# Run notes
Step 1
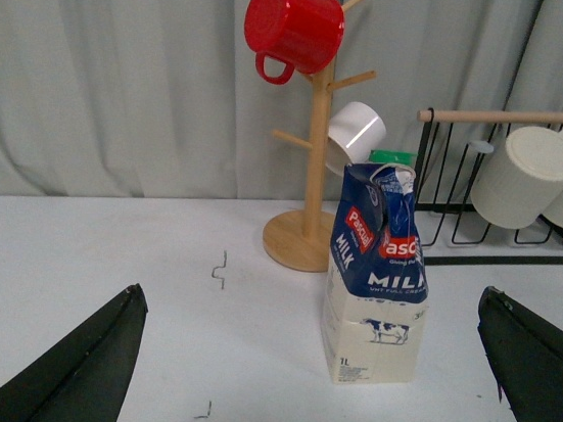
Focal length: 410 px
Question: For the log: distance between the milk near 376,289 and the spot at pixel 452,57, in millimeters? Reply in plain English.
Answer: In the real scene, the milk near 376,289 and the spot at pixel 452,57 are separated by 354 mm, point to point.

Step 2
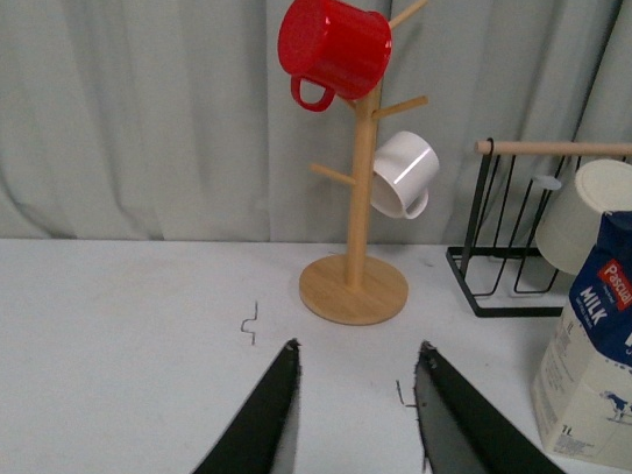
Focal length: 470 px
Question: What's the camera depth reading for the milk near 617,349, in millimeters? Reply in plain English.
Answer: From the lens, the milk near 617,349 is about 296 mm away.

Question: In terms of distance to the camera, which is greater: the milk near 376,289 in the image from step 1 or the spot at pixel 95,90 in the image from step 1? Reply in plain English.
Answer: Of the milk near 376,289 in the image from step 1 and the spot at pixel 95,90 in the image from step 1, the one with the larger depth is the spot at pixel 95,90 in the image from step 1.

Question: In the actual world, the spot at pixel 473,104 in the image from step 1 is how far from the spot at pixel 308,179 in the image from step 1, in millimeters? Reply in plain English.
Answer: As the crow flies, the spot at pixel 473,104 in the image from step 1 to the spot at pixel 308,179 in the image from step 1 is 248 mm.

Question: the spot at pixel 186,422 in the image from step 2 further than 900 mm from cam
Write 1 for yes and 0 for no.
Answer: 0

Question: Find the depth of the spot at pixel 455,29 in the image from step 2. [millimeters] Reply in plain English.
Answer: The spot at pixel 455,29 in the image from step 2 has a depth from the camera of 470 mm.

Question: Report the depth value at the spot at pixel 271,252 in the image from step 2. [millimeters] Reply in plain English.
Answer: The camera sees the spot at pixel 271,252 in the image from step 2 at a depth of 620 mm.

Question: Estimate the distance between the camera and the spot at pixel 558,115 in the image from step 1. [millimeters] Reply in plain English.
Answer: From the lens, the spot at pixel 558,115 in the image from step 1 is about 496 mm away.

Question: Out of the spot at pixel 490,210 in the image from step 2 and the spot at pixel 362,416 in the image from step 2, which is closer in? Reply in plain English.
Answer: From the camera's viewpoint, the closer of the spot at pixel 490,210 in the image from step 2 and the spot at pixel 362,416 in the image from step 2 is the spot at pixel 362,416 in the image from step 2.

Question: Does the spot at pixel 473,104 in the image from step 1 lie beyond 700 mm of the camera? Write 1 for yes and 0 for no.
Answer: 0

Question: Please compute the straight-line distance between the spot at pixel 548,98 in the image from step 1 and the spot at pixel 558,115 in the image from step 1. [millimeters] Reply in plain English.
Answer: The direct distance between the spot at pixel 548,98 in the image from step 1 and the spot at pixel 558,115 in the image from step 1 works out to 53 mm.

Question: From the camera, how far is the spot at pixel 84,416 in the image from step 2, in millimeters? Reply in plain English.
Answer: The camera is separated from the spot at pixel 84,416 in the image from step 2 by 382 mm.

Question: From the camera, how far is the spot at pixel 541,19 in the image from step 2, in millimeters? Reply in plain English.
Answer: From where the picture was taken, the spot at pixel 541,19 in the image from step 2 is about 482 mm away.

